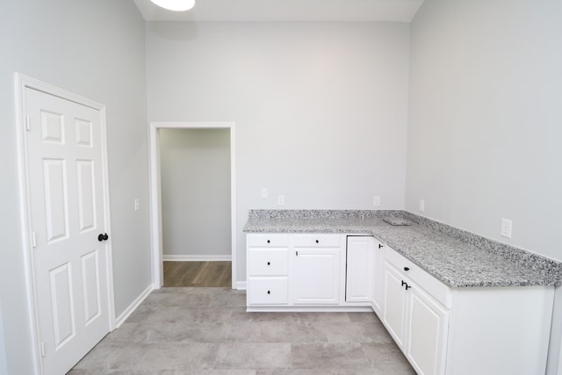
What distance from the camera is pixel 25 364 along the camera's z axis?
5.07ft

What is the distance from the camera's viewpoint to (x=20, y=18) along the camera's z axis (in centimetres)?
150

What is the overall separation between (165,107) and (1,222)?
2.04 m

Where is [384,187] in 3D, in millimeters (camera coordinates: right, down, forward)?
(1320, 0, 3080)

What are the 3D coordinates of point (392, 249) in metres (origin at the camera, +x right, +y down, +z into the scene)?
(0.99, 0.56, 2.15)

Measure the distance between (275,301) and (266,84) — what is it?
2548 mm

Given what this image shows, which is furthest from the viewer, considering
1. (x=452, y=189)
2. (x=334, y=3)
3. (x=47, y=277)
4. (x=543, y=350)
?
(x=334, y=3)

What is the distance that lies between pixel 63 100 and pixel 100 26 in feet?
2.95

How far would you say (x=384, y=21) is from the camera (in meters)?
2.92

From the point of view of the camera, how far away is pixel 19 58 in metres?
1.49

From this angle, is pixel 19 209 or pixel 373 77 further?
pixel 373 77

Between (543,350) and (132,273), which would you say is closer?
(543,350)

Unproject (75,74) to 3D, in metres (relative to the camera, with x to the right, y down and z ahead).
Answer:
(-1.64, -0.90, 1.92)

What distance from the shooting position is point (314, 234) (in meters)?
2.57

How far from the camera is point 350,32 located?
2.93m

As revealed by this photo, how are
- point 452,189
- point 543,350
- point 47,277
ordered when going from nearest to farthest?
point 543,350 < point 47,277 < point 452,189

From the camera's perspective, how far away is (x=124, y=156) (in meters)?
2.58

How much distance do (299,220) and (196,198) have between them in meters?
2.09

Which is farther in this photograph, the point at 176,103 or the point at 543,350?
the point at 176,103

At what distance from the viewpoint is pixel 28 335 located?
1560 millimetres

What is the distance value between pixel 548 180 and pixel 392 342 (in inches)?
68.2

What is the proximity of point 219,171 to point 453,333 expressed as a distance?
3.59 metres

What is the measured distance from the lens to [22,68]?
4.94ft
